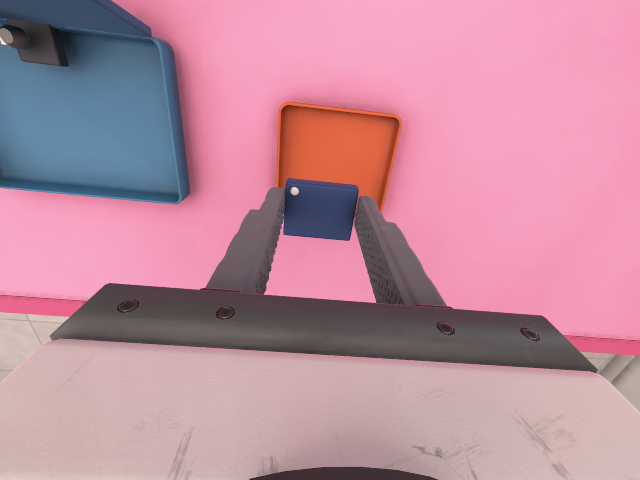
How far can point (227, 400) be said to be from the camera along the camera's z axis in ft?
0.168

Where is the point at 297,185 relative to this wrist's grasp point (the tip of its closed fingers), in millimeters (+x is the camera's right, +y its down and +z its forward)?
(-17, -15, -7)

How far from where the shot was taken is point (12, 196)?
0.344m

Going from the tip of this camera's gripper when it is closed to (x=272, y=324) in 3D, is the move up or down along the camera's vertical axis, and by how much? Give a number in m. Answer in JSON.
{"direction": "down", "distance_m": 0.046}

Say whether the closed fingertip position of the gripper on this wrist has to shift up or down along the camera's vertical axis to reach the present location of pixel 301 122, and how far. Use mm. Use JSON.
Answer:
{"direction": "up", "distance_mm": 104}

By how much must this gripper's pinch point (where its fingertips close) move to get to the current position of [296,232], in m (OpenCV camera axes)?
(-0.019, 0.019, 0.011)

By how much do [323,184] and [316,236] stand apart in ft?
0.137

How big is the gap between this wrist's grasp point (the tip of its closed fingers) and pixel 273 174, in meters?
0.151

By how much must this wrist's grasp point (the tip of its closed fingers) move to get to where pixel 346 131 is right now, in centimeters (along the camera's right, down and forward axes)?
(2.9, -9.6, 10.2)

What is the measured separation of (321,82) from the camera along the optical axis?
290mm

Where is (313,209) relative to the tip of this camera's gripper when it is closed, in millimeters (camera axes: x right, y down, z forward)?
(-5, 2, 2)

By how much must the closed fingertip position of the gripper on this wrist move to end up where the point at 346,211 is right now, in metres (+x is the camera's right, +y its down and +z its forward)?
(0.020, 0.003, 0.003)

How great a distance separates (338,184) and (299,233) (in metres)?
0.048

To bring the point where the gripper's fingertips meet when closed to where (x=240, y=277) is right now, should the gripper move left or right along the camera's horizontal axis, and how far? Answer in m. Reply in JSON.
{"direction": "left", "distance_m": 0.029}

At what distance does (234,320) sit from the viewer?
0.228 ft

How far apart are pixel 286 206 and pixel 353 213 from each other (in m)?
0.051

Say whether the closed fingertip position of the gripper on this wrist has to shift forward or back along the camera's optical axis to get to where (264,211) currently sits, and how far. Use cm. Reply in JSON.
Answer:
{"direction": "back", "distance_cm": 5.0}

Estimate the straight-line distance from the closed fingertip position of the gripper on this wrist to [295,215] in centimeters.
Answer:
2.0

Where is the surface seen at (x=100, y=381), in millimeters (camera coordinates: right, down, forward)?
(-41, 26, 52)

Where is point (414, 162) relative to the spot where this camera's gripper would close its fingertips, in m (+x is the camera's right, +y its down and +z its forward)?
(0.112, -0.068, 0.124)
